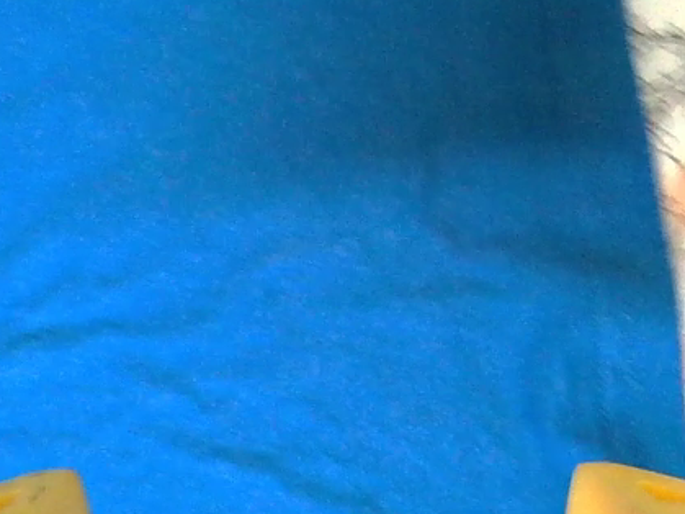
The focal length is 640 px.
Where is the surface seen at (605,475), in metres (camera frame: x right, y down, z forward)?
(0.035, 0.029, 0.086)

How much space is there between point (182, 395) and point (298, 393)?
36mm

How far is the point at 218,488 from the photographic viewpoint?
7.34 inches

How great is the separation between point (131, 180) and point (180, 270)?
0.030m

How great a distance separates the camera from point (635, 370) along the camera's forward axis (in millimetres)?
155

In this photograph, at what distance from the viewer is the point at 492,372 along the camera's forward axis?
0.537 feet

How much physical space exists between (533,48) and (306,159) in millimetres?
63

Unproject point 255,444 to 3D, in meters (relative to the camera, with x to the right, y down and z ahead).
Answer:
(-0.025, 0.054, 0.182)

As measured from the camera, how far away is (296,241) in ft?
0.572

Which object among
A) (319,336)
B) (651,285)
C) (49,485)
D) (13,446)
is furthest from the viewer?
(13,446)

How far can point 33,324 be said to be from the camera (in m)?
0.199

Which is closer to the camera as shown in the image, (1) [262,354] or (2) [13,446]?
(1) [262,354]

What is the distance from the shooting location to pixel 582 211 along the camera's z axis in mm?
155

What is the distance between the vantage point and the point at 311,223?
173mm

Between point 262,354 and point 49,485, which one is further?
point 262,354

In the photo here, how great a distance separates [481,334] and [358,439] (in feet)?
0.145

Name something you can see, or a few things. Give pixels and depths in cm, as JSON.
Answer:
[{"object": "blue cloth", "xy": [283, 187], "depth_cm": 17.4}]

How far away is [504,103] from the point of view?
0.516 ft
